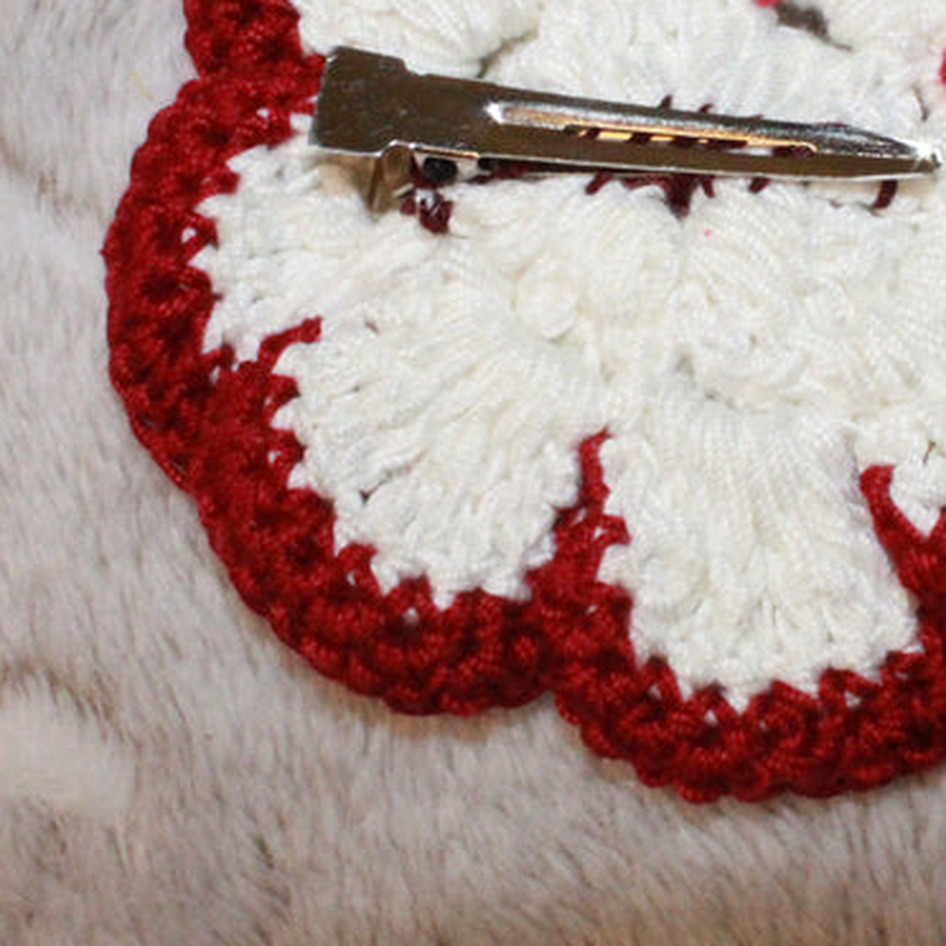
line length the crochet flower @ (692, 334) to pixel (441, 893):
1.9 in
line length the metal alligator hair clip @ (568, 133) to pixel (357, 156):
0.6 in
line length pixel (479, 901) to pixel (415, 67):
2.5 in
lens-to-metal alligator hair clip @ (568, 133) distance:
7.0 in
